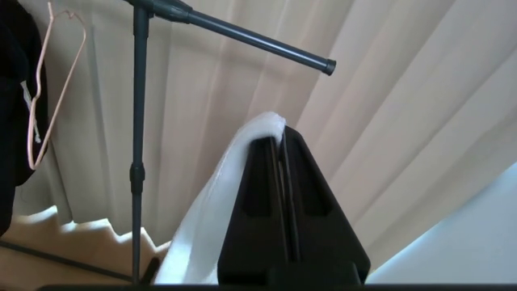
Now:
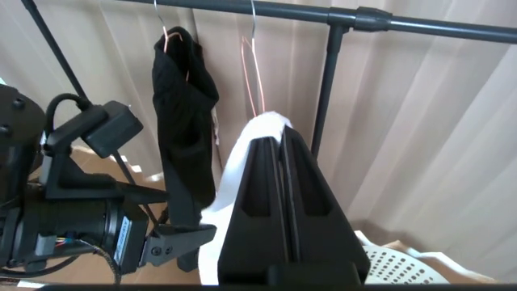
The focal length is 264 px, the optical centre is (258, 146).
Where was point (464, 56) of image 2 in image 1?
[290, 81]
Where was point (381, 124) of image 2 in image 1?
[229, 139]
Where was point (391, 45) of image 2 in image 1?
[233, 60]
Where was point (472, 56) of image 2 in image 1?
[296, 83]
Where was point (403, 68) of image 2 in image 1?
[244, 84]
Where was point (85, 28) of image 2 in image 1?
out of view
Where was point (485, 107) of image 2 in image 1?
[308, 131]
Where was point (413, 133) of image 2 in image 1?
hidden
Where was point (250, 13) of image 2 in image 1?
out of view
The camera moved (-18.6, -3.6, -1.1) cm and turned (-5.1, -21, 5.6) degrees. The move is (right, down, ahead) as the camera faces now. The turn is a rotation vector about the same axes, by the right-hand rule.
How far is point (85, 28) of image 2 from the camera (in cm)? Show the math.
In image 1: out of view, so can't triangulate
Depth by eye ≈ 99.7 cm
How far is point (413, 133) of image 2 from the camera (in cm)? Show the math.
In image 1: hidden, so can't triangulate
Depth by eye ≈ 82.8 cm
